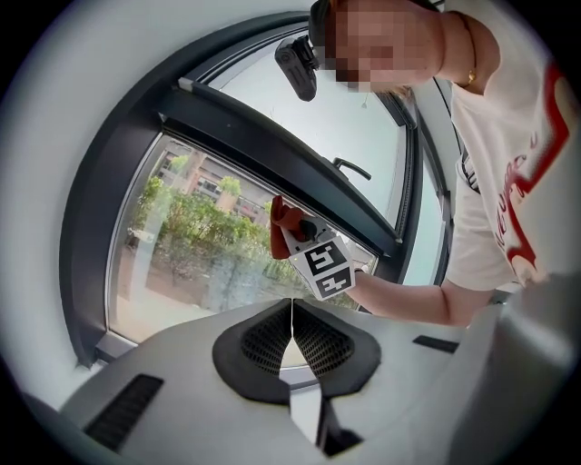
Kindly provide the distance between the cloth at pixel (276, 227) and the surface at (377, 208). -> 47.0 centimetres
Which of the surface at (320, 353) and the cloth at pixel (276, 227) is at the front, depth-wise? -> The surface at (320, 353)
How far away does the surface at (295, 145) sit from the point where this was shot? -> 28.0 centimetres
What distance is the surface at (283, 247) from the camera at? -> 32.7 centimetres
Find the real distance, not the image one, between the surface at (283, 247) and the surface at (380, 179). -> 54.5 centimetres
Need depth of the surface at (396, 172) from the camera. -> 59.7 centimetres
